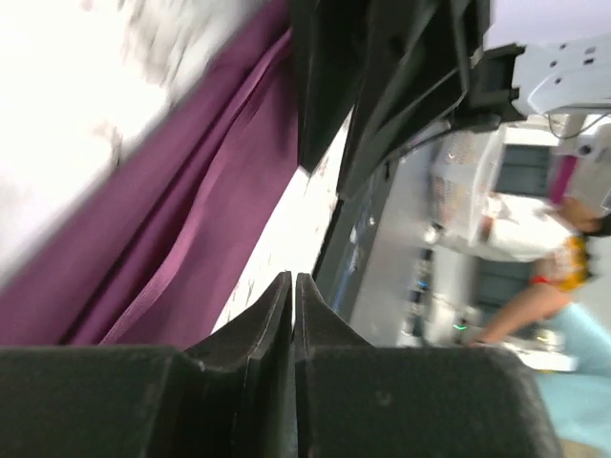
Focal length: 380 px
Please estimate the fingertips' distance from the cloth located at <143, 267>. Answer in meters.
0.058
